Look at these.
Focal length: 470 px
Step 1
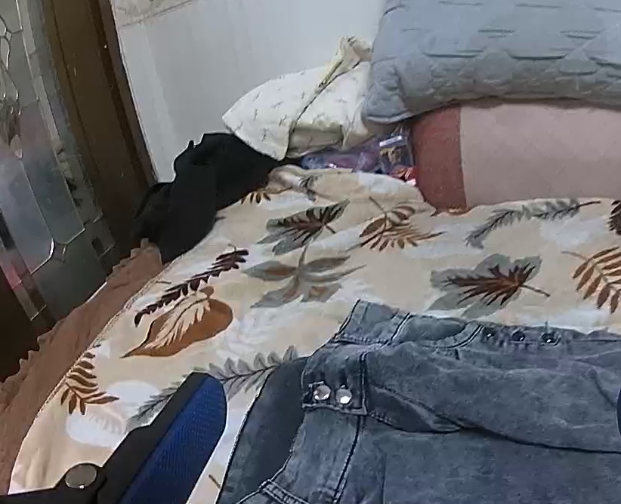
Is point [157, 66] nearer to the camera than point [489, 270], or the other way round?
Point [489, 270] is in front.

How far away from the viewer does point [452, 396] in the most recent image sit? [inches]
14.4 inches or so.

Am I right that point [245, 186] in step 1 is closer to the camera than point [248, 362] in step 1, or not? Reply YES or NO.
NO

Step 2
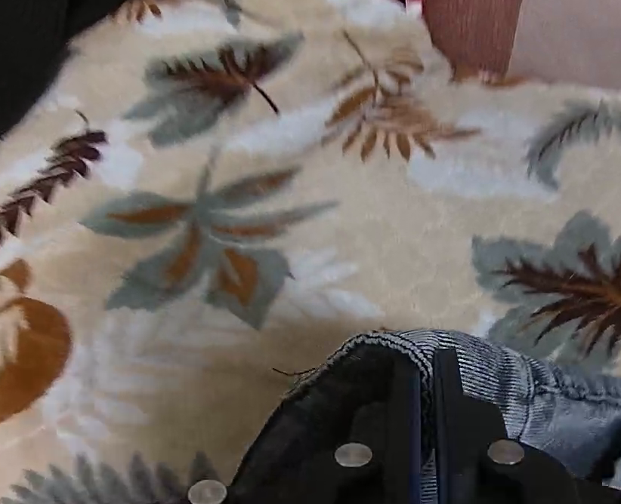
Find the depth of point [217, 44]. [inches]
About 15.4 inches.

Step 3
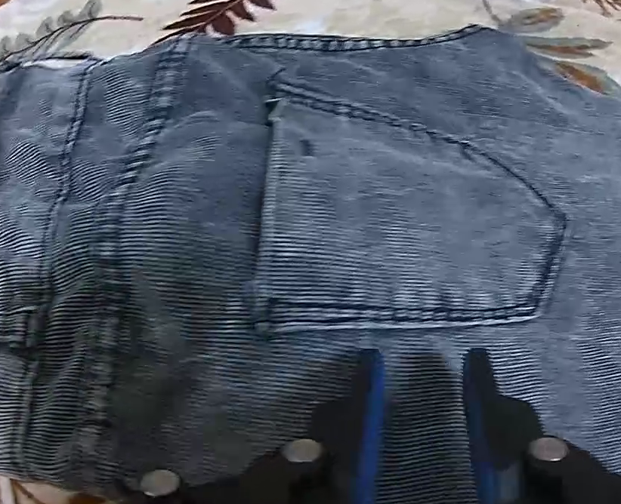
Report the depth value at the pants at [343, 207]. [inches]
That's 6.1 inches.

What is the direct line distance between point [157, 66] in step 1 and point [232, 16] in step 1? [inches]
Around 12.5 inches.

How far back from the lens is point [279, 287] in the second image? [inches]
11.1 inches, roughly.

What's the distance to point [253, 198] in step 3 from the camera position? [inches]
I'd estimate 5.9 inches.

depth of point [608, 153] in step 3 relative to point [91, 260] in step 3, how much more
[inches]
My estimate is 2.4 inches.

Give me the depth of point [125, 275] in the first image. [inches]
That's 31.2 inches.

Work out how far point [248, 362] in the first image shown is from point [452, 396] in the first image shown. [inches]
10.1 inches

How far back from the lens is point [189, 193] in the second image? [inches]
The camera is 12.2 inches from point [189, 193] in the second image.

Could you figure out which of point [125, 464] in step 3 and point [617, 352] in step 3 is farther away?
Probably point [617, 352] in step 3.

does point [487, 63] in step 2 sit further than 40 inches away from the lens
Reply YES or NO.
NO

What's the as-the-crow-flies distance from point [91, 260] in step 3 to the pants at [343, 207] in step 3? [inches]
Close to 3.4 inches.

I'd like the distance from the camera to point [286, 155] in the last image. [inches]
Somewhere near 6.2 inches.

